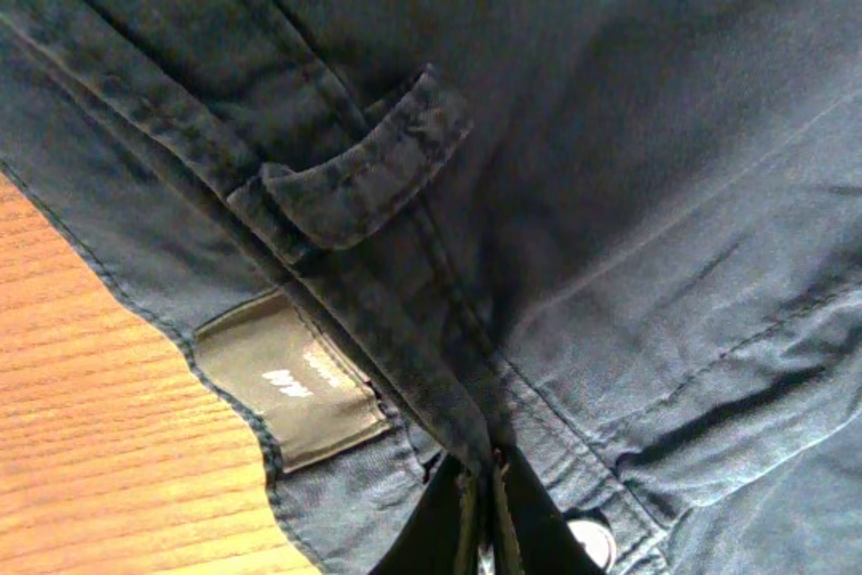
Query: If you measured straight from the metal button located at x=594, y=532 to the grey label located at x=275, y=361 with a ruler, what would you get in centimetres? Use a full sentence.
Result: In the real scene, the metal button located at x=594, y=532 and the grey label located at x=275, y=361 are separated by 10.2 cm, point to point.
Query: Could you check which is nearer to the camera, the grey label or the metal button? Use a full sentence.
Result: In this photo, of the grey label and the metal button, the one closer to the camera is the grey label.
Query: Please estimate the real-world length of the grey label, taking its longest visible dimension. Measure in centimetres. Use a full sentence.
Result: The true length of the grey label, not its pixel size, is 4.2 cm.
